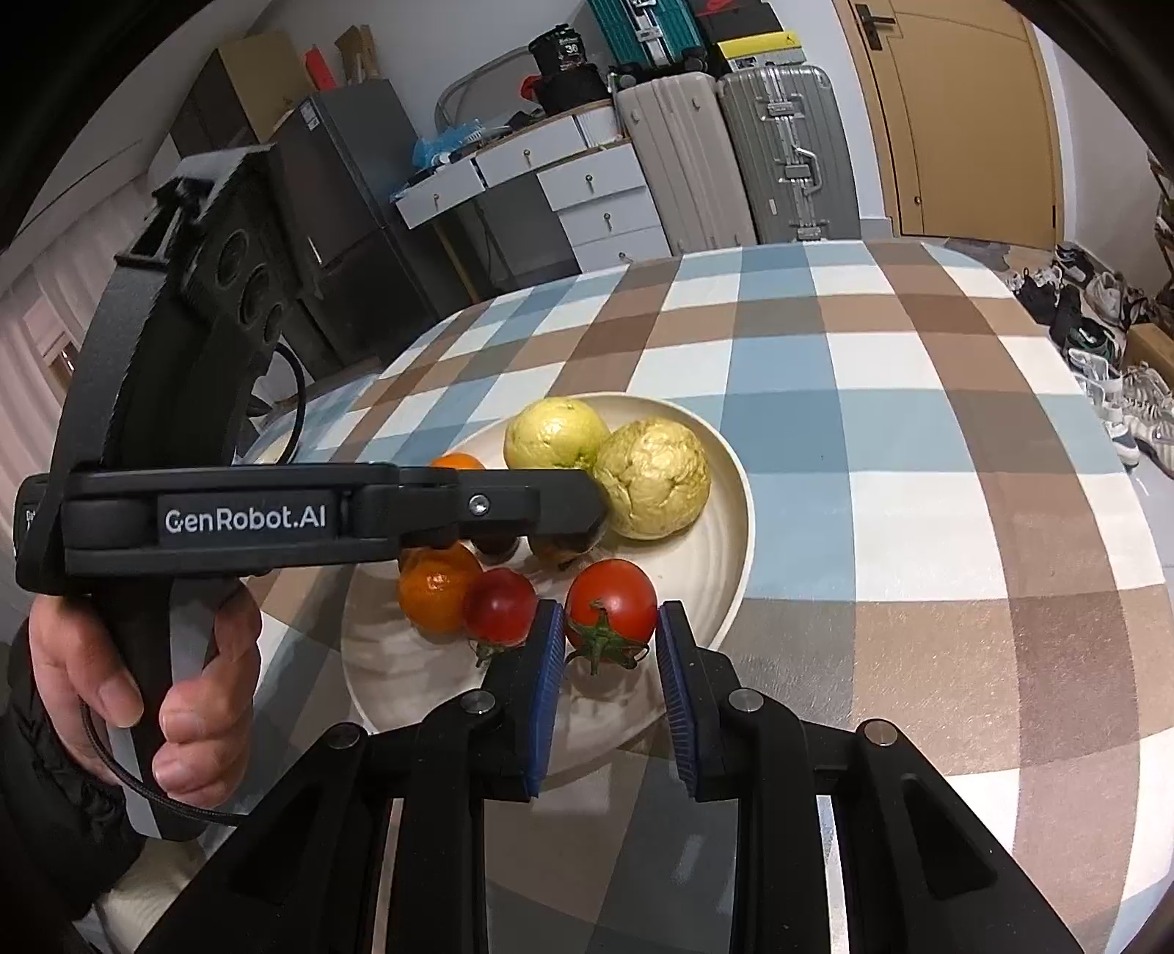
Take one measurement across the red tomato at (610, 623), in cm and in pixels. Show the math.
Real size ≈ 3.0 cm
Opposite edges: (610, 559), (610, 661)
Apparent size = 661 - 559 = 102 px
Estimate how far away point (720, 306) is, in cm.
32.9
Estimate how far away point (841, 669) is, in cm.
13.2
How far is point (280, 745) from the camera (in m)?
0.182
